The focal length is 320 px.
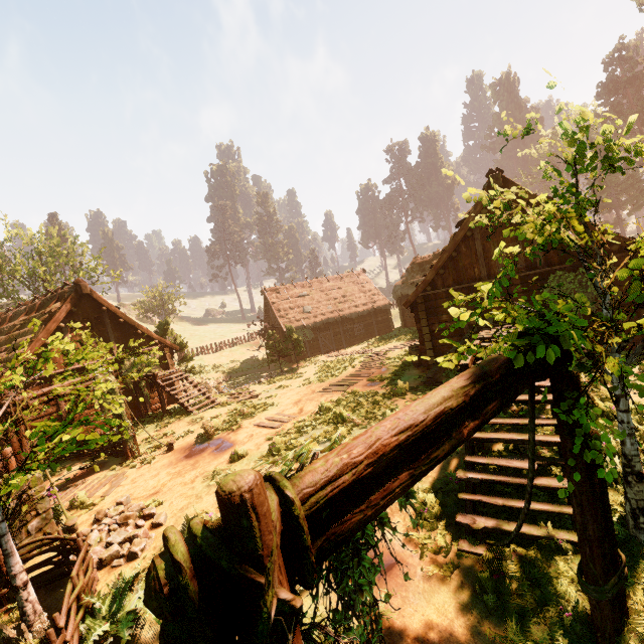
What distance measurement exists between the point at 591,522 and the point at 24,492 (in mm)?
10811

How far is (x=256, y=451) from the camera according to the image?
10430mm

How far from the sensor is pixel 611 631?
10.9 ft

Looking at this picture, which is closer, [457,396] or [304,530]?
[304,530]

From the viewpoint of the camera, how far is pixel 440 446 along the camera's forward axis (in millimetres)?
2021

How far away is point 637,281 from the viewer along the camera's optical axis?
9.17ft

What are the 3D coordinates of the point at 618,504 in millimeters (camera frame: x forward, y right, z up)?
(4773, 4393, -2707)

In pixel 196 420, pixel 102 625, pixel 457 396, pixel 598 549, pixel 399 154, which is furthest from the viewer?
pixel 399 154

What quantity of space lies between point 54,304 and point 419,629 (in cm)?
1963

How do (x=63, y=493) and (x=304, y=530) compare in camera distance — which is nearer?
(x=304, y=530)

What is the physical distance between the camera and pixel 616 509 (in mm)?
4758

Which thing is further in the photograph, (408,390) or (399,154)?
(399,154)

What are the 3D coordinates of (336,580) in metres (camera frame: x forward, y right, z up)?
(1.69, 0.08, -1.35)

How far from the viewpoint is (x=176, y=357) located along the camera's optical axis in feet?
137

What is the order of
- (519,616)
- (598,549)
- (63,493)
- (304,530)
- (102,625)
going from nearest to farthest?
(304,530) < (598,549) < (519,616) < (102,625) < (63,493)

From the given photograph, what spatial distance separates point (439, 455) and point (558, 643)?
366 centimetres

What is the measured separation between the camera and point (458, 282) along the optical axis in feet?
48.3

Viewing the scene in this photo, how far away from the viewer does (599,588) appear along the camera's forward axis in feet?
10.7

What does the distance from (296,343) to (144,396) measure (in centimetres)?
1135

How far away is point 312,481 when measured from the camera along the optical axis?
1485 millimetres

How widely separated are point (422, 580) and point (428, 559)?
0.35 metres

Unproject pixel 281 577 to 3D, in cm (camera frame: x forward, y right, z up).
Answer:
(122, -15, -97)

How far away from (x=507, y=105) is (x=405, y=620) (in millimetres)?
95529
